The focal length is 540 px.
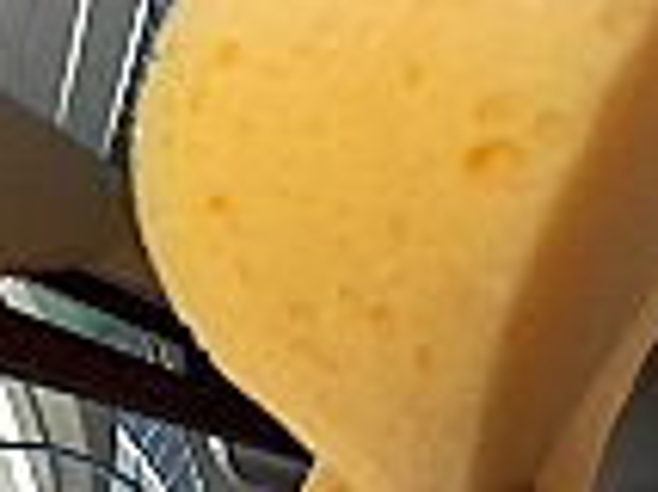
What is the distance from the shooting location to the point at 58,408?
1.834 feet

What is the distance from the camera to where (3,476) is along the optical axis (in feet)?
2.114

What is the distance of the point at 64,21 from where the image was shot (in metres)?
0.917

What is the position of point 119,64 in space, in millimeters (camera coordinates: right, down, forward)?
(-394, -343, 1027)

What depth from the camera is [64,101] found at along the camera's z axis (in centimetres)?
100.0

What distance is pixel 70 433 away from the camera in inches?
22.19

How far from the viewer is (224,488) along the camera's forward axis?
0.521 meters

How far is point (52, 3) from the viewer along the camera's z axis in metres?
0.886

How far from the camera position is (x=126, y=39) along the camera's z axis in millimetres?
1005

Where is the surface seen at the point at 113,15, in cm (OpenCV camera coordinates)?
(-38.1, -41.0, 96.4)

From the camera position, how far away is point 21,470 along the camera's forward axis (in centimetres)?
53.6
